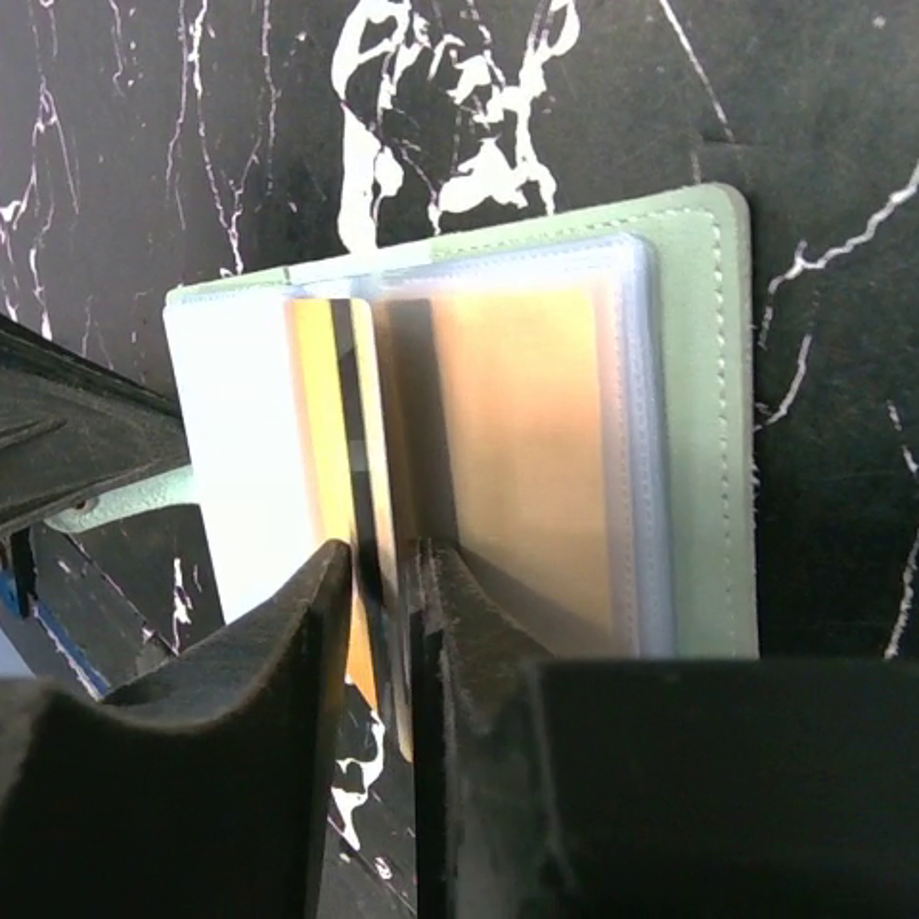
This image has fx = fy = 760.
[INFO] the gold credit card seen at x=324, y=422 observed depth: 6.4 in
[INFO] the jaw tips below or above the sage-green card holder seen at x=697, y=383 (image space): below
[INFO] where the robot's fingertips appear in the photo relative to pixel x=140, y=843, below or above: above
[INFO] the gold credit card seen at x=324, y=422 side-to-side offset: left by 0.5 in
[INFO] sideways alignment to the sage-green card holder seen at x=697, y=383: right by 2.0 in
